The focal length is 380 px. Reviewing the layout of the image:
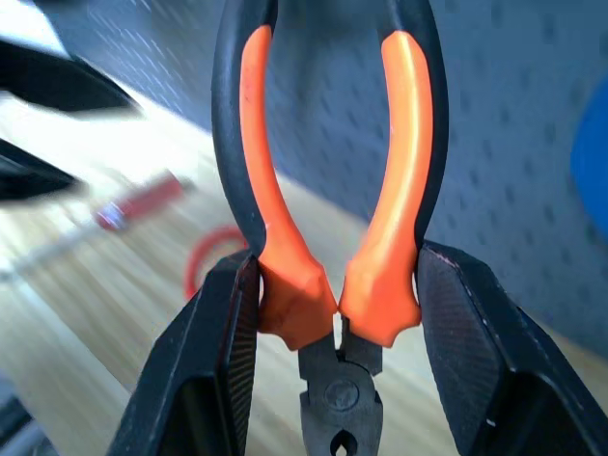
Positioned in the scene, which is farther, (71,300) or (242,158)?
(71,300)

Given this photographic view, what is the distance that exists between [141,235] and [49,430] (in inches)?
6.34

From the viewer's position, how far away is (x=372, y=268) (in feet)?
0.302

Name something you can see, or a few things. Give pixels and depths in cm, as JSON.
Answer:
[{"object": "handles", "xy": [402, 173], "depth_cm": 9.1}]

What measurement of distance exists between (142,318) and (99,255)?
79 millimetres

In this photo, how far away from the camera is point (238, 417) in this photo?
0.068 meters

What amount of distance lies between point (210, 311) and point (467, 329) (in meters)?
0.047

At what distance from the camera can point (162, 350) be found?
0.064 meters

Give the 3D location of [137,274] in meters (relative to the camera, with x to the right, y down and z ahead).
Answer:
(-0.142, 0.040, 0.322)

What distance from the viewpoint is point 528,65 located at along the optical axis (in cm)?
19.1

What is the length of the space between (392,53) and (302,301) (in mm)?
64

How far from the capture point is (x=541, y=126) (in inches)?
8.17

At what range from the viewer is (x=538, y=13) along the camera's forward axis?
0.174 metres

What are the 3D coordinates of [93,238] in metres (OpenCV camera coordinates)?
(-0.193, 0.010, 0.344)

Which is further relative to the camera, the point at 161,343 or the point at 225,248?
the point at 225,248

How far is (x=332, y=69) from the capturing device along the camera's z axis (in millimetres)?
277

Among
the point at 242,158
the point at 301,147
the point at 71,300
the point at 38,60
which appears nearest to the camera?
the point at 242,158

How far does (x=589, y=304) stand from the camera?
26.6cm
